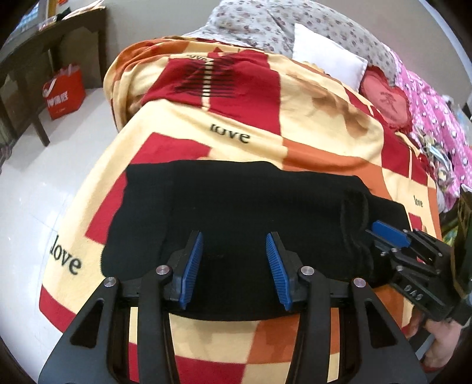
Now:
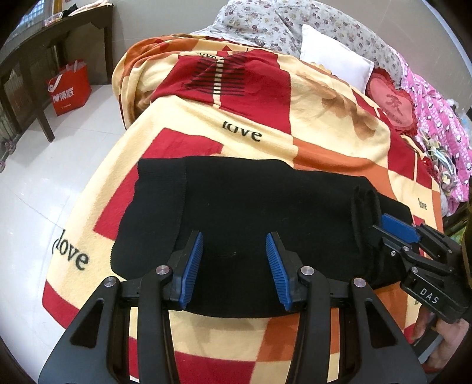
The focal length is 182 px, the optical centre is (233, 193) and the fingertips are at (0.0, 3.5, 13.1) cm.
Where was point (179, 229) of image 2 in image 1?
[166, 233]
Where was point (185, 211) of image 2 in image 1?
[172, 215]
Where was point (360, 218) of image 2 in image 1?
[350, 220]
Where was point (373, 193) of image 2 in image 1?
[361, 196]
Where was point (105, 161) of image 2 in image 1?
[95, 167]
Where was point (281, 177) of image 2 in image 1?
[271, 178]
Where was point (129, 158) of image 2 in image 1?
[118, 163]
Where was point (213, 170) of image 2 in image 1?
[200, 173]
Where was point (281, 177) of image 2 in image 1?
[270, 179]
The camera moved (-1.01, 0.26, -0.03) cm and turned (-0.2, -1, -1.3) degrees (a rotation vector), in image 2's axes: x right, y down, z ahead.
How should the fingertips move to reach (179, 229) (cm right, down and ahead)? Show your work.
In image 1: (166, 233)
Lens distortion: too large to triangulate
Depth by eye ≈ 13.7 cm
Right of the camera ≈ -4.3 cm
Down from the camera ≈ 2.8 cm
Offset = (right, down, depth) - fingertips = (-4.3, 2.8, 13.7) - (0.0, 3.5, 13.1) = (-4.3, -0.7, 0.6) cm
Would the fingertips close on that exact spot? maybe
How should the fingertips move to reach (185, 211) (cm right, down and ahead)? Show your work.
In image 1: (172, 215)
Lens distortion: too large to triangulate
Depth by eye ≈ 14.8 cm
Right of the camera = (x - centre x) * depth / focal length = (185 - 233) * 14.8 / 182 = -3.9 cm
Down from the camera = (y - centre y) * depth / focal length = (211 - 193) * 14.8 / 182 = 1.5 cm
Offset = (right, down, depth) - fingertips = (-3.9, 1.5, 14.8) - (0.0, 3.5, 13.1) = (-3.9, -2.0, 1.7) cm
Would the fingertips close on that exact spot? no
